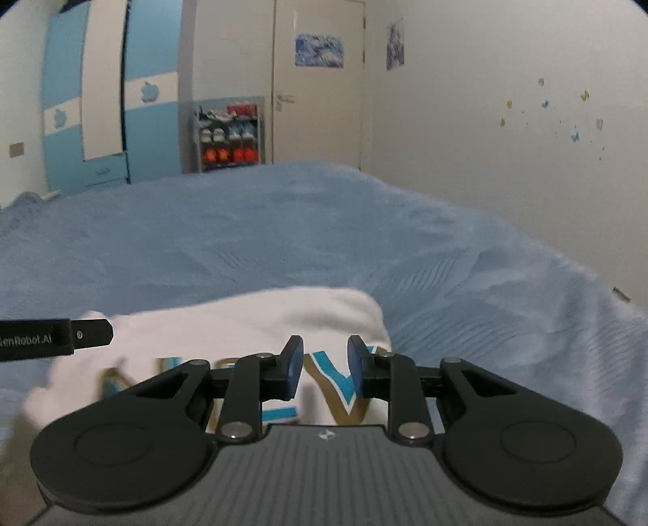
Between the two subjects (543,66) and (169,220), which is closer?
(169,220)

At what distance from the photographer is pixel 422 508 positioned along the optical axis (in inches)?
1.44

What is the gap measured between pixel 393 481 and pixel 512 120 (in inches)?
61.31

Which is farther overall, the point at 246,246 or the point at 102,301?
the point at 246,246

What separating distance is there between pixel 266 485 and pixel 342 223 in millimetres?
326

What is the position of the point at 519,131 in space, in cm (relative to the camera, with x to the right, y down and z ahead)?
(89.2, -66.7, 106.6)

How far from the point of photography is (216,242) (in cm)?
31.7

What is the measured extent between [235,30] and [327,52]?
808 millimetres

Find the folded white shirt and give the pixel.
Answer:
(243, 324)

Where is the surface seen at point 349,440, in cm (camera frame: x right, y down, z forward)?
(0.5, 3.3, 5.5)

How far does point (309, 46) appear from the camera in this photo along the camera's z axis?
6.626ft

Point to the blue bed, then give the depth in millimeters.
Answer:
(284, 226), 351 millimeters

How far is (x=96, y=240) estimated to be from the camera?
349 mm

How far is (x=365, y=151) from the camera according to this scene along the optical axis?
2.55 metres

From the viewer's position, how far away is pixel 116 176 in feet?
5.33

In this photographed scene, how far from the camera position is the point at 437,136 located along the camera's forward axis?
166.9cm

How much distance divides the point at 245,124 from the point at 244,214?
79.67 inches

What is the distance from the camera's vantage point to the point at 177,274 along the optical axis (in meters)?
0.26

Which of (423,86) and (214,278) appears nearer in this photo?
(214,278)
